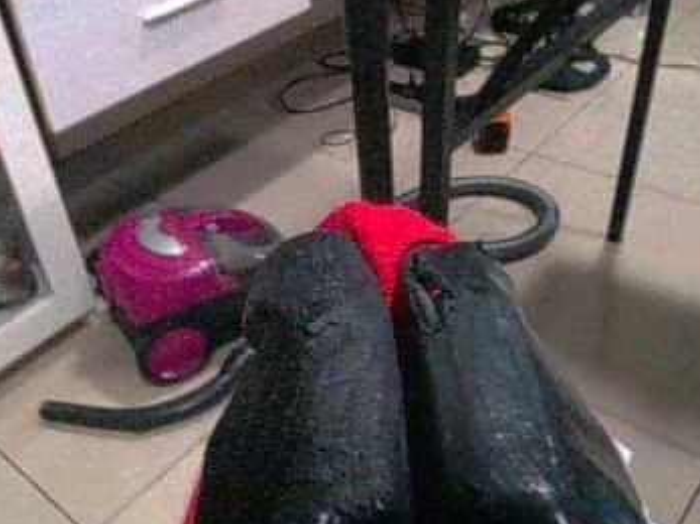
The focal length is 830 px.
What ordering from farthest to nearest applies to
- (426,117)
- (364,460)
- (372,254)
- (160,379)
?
(160,379) > (426,117) > (372,254) > (364,460)

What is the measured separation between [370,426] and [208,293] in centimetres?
112.1

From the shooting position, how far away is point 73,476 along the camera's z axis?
108.3 cm

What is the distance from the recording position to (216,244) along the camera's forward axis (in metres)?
1.193

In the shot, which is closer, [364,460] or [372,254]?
[364,460]

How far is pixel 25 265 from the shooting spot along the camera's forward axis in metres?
1.187

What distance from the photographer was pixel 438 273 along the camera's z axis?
83mm

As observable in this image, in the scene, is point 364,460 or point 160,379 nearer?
point 364,460

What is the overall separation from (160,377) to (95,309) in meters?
0.211

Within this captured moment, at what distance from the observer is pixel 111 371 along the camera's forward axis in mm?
1219

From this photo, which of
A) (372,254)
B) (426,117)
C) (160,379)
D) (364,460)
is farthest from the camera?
(160,379)

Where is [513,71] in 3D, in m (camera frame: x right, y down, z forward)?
(0.171, -0.200, 0.857)

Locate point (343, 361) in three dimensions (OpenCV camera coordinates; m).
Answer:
(0.000, 0.008, 0.068)

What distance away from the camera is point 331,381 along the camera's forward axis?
0.216 feet

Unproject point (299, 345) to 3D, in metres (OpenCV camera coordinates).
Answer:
(-0.004, 0.007, 0.070)

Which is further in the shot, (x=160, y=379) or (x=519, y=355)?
(x=160, y=379)

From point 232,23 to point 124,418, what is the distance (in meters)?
0.576

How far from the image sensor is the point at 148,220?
1.210 m

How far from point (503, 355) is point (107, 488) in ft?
3.543

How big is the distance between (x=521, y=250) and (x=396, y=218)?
4.087 feet

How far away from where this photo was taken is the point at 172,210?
1.233 metres

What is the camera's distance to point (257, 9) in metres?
1.188
